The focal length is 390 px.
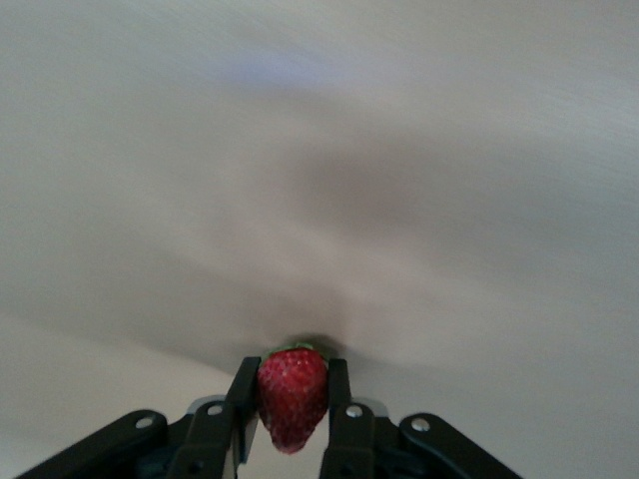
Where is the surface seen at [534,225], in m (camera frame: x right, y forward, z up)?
(0.071, 0.127, 0.005)

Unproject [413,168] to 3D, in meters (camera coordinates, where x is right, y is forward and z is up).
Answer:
(0.030, 0.126, 0.024)

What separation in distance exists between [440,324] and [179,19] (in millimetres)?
137

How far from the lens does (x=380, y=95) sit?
0.393ft

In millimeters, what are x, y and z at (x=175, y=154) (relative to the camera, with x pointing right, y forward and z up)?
(-52, 136, 31)

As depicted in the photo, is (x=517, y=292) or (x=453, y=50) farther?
(x=517, y=292)

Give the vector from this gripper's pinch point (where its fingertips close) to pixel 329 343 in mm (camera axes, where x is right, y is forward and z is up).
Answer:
(14, -9, 19)

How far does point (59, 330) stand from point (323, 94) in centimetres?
15.7

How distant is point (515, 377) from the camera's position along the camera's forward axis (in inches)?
5.86

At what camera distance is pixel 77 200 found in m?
0.148

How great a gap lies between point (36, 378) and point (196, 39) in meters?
0.177

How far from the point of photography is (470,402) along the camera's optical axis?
0.156 metres

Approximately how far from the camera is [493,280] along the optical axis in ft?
0.447

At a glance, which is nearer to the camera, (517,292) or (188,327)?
(517,292)

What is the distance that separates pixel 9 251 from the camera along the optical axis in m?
0.162

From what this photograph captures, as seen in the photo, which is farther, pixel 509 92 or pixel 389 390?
pixel 389 390

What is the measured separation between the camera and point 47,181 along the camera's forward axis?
0.147 metres

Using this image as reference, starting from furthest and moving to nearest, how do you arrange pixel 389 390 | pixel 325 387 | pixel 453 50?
pixel 389 390 > pixel 325 387 > pixel 453 50

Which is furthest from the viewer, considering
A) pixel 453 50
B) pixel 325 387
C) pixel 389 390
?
pixel 389 390

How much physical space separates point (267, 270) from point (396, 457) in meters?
0.076

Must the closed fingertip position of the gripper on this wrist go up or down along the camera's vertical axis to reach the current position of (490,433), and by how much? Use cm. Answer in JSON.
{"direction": "down", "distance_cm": 2.1}

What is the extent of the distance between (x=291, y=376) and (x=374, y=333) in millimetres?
38

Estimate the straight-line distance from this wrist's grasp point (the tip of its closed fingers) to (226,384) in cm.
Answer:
3.3

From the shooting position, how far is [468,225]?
0.130 metres

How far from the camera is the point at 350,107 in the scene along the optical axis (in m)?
0.122

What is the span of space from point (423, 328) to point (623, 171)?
82 millimetres

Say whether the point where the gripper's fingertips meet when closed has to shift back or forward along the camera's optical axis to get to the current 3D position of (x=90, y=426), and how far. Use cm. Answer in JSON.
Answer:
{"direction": "forward", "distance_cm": 3.0}
